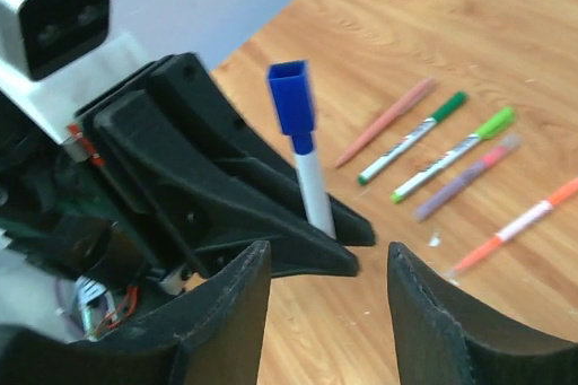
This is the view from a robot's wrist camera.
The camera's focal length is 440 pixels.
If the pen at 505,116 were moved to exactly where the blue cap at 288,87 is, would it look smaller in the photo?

no

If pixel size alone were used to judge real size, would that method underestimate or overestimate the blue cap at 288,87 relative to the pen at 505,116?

overestimate

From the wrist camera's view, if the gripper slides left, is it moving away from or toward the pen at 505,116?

away from

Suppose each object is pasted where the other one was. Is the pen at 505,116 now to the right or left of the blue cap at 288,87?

left

